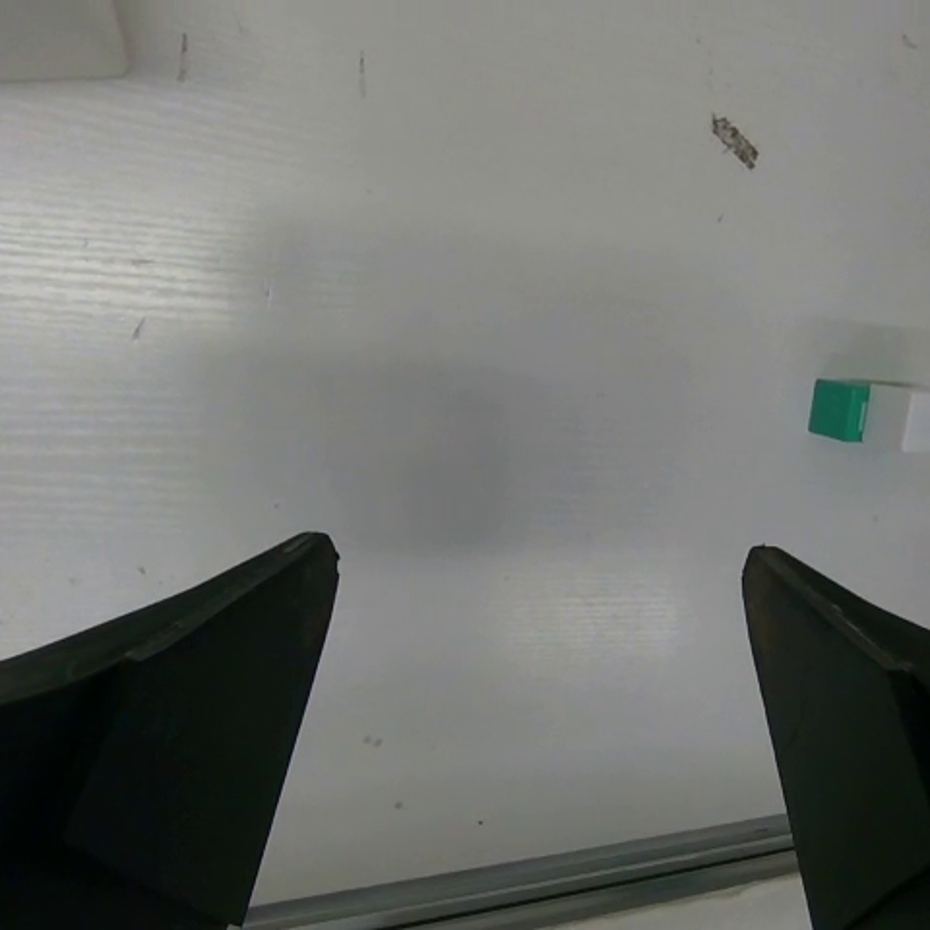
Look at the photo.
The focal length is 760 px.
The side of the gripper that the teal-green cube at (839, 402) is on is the right.
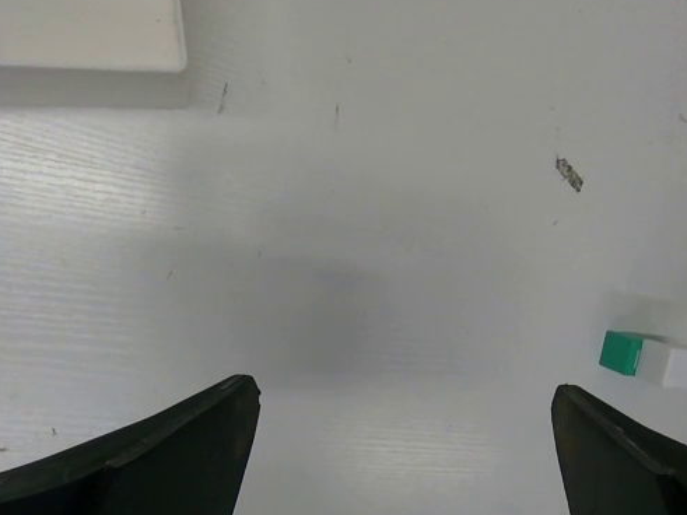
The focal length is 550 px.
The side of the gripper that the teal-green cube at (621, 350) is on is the right.
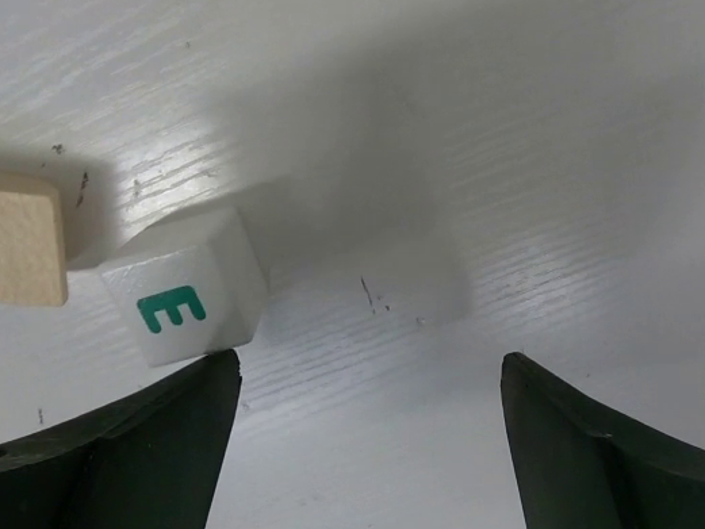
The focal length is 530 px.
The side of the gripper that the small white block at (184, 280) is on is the left.
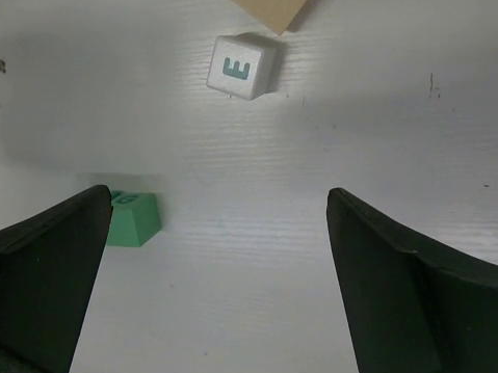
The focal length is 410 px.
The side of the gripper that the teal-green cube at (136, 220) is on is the left.
